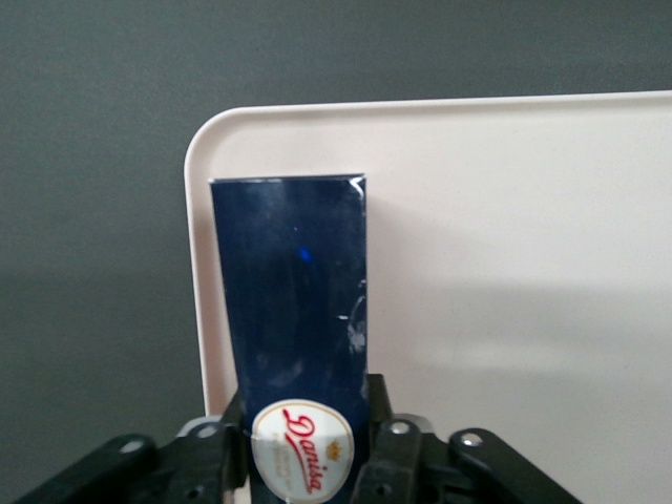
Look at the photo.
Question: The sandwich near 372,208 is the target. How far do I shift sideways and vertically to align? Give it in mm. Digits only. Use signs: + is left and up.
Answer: sandwich not visible

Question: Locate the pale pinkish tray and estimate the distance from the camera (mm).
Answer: 504,263, 219 mm

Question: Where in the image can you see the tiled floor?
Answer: not in frame

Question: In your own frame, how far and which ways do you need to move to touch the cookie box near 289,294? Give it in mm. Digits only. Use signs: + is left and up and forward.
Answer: [1, 51, -46]

